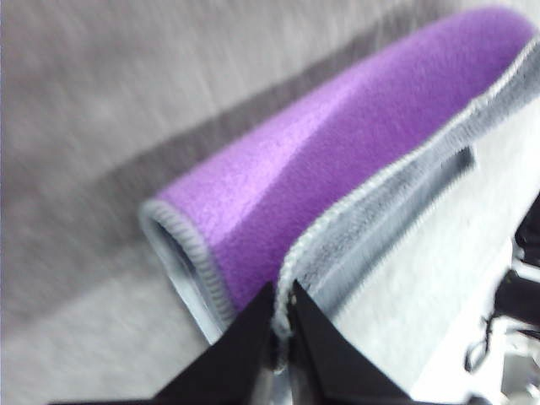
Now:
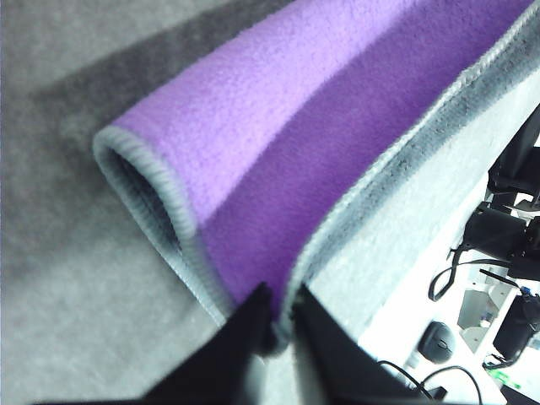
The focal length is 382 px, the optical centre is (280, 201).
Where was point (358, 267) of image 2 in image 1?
[390, 347]
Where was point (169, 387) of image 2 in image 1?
on the gripper
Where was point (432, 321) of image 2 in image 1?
[471, 396]
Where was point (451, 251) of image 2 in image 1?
[484, 322]
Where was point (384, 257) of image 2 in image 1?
[415, 335]
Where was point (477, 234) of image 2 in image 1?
[508, 302]
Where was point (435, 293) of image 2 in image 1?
[472, 363]
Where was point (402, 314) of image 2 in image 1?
[438, 391]
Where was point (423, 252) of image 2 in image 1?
[455, 325]
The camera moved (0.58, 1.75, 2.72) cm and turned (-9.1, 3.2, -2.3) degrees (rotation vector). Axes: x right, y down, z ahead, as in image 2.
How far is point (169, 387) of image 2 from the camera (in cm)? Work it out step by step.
In image 1: it moves with the camera, so can't triangulate
Depth by eye: about 7.0 cm
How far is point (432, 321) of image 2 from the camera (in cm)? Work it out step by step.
In image 1: (471, 396)
Lens distortion: small
Corrected for the turn = (471, 396) rotated by (9.1, -3.2, 2.3) degrees = (428, 327)
Shift in y = 327 - 321 = 6 px, too small to triangulate
Depth by eye: about 57.4 cm
